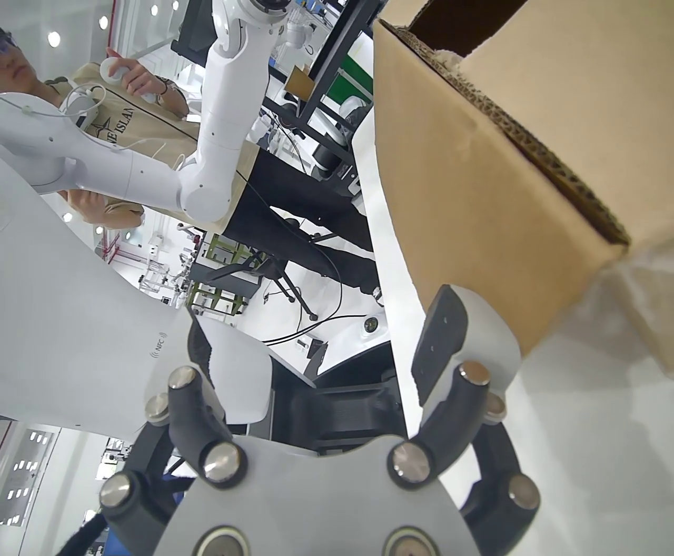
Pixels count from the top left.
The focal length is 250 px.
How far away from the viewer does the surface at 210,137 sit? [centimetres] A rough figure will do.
44
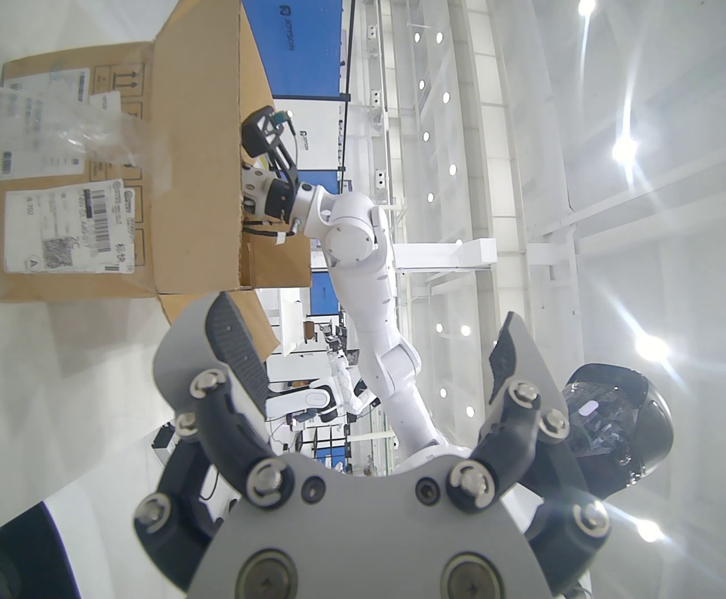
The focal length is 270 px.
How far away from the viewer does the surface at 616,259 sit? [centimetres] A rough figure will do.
384
